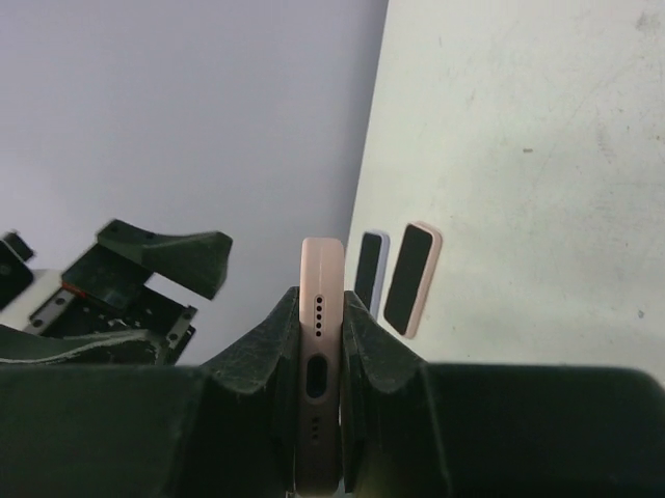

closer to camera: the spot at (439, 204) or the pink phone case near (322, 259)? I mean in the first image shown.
pink phone case near (322, 259)
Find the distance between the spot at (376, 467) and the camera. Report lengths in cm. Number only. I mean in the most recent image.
6.1
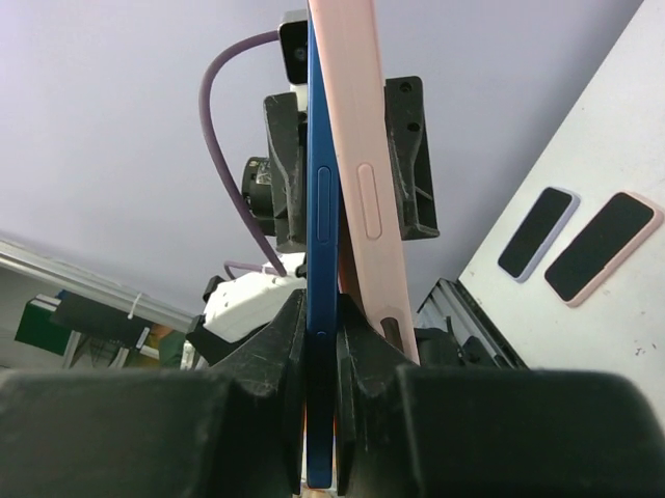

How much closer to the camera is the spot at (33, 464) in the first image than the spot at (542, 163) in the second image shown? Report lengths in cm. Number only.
65.9
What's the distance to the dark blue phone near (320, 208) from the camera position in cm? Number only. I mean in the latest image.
9.6
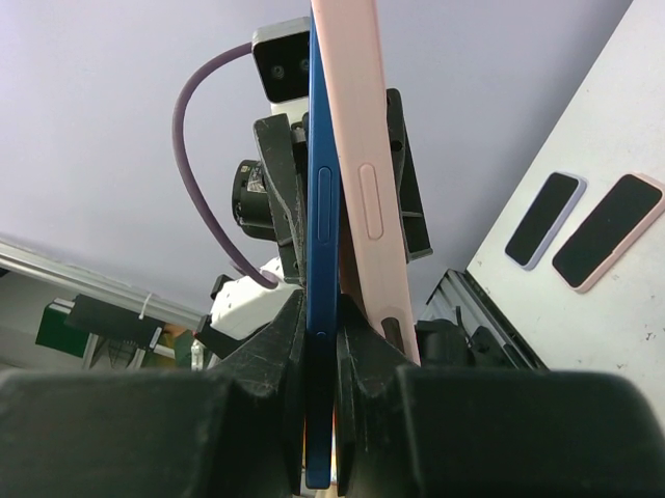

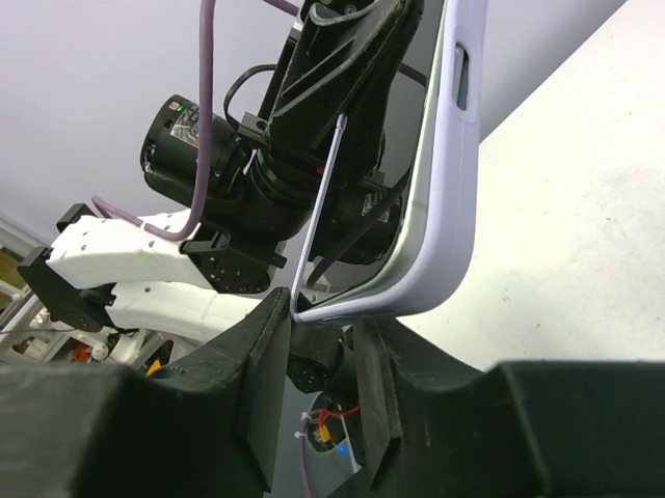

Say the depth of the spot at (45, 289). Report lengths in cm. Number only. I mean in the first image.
28.6
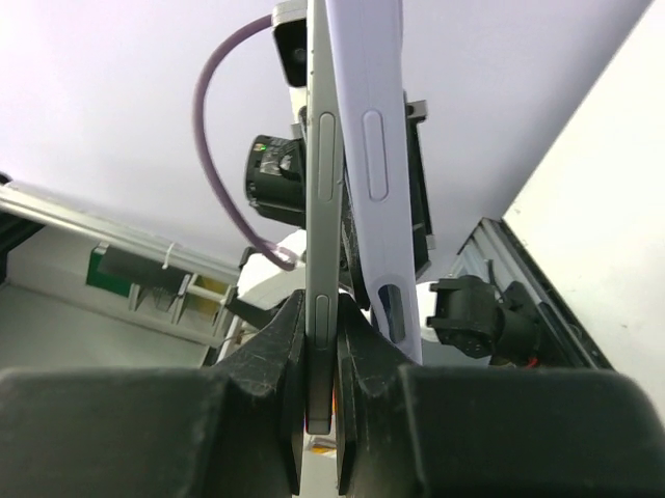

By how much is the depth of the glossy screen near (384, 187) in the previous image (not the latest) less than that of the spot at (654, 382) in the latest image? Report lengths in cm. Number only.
17.4
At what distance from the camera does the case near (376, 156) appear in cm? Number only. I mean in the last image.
8.6
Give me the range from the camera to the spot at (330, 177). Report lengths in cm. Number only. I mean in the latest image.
9.3
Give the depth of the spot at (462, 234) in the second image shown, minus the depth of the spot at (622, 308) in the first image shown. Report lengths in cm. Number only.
51.0
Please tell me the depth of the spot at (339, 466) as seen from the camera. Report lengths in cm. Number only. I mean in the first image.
10.3
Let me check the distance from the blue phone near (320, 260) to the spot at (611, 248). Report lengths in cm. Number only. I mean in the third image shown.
50.5
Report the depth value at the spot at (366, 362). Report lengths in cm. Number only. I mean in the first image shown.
8.1
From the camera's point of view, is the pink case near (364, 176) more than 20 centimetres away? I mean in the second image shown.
no
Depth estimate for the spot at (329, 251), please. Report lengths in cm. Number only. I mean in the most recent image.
9.9
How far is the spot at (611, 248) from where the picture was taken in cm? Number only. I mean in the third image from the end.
47.8
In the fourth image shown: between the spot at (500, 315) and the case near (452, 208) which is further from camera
spot at (500, 315)
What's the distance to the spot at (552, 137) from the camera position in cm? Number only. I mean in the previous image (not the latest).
54.9
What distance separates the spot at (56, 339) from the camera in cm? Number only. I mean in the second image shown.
275.1
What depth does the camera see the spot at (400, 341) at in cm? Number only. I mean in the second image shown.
10.8
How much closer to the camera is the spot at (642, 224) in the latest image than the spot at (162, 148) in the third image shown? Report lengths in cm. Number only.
26.1
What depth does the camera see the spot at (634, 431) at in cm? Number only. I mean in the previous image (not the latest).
3.1
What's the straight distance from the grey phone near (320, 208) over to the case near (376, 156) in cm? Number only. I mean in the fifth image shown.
1.8
